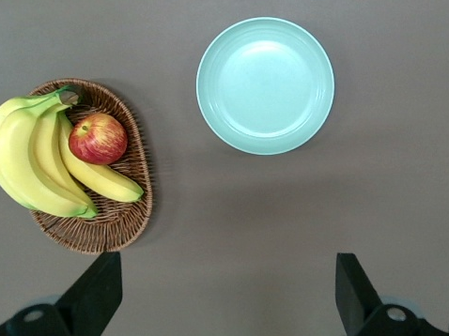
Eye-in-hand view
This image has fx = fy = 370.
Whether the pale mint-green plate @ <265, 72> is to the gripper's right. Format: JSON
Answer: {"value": true}
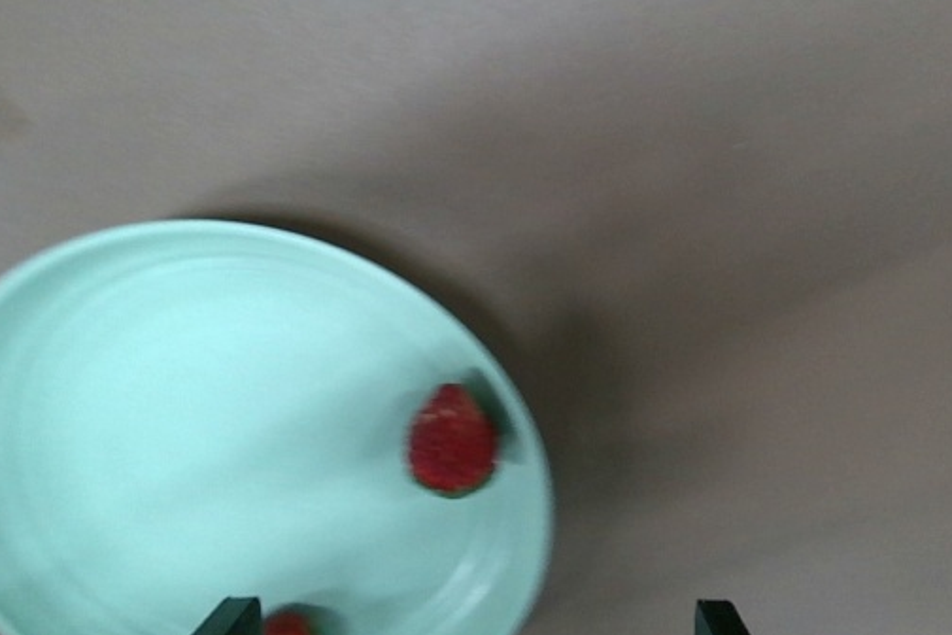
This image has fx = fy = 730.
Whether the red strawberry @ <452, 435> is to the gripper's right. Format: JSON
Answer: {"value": false}
